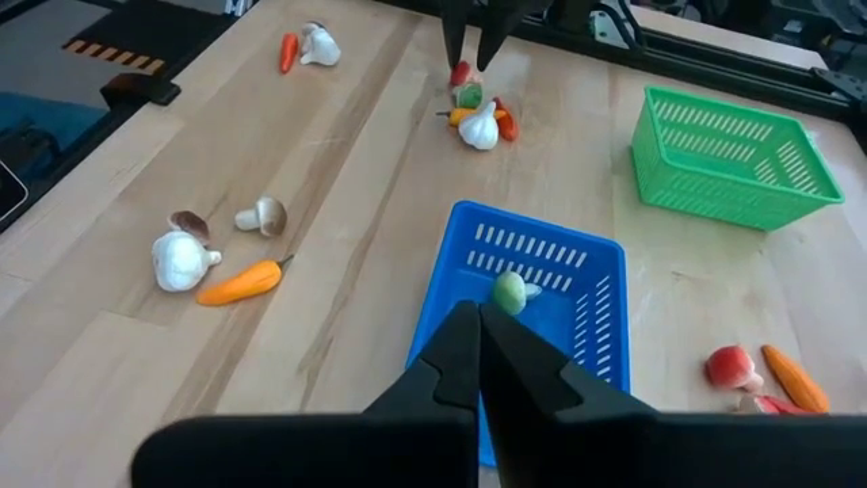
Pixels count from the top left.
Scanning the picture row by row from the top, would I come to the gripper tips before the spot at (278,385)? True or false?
true
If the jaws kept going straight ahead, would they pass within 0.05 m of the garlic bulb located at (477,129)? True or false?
true
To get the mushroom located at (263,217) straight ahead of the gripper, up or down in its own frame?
down
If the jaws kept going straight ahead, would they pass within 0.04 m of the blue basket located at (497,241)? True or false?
false
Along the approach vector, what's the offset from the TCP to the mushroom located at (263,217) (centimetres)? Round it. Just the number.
19
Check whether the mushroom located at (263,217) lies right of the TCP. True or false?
false
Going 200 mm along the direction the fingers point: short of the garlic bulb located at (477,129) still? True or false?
true
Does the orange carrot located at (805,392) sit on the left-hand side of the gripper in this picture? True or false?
false
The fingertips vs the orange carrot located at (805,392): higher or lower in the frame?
higher
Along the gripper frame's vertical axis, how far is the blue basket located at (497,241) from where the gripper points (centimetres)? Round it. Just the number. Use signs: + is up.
-5
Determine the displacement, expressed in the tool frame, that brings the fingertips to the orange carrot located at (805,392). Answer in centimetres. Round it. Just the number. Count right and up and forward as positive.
[23, -14, 14]
